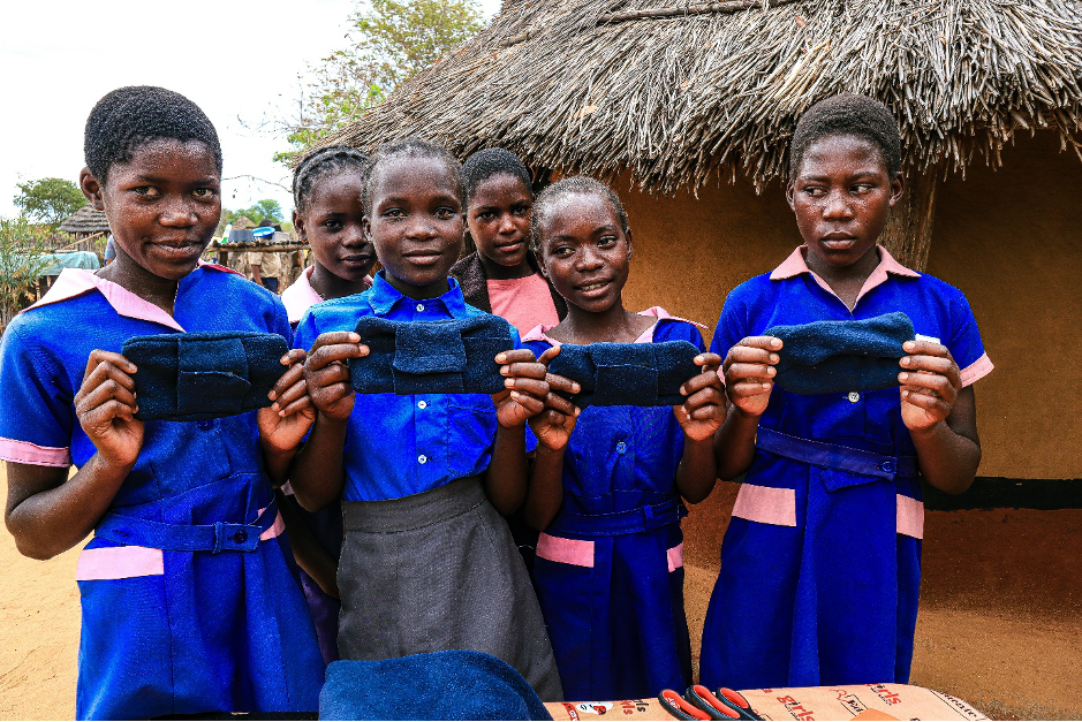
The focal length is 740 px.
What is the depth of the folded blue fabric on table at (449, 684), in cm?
112.8
